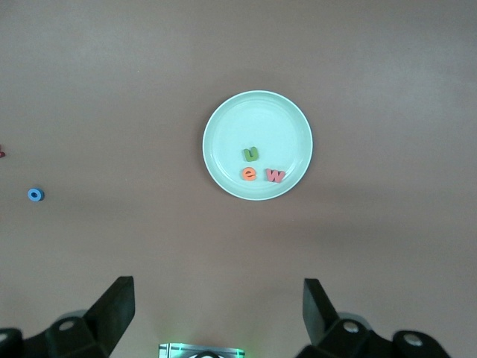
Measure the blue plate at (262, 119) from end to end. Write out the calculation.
Physical size: about 19.7 cm
Opposite edges: (257, 90), (257, 200)
Size in the image = 200 - 90 = 110 px
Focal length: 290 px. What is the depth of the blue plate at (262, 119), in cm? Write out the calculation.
Distance from the camera = focal length * physical size / size in the image = 290 * 19.7 / 110 = 51.9 cm
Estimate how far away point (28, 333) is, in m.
0.638
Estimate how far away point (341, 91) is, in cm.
51.8
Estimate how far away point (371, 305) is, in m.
0.630
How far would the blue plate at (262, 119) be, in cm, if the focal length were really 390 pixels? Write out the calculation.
Distance from the camera = focal length * physical size / size in the image = 390 * 19.7 / 110 = 69.8 cm
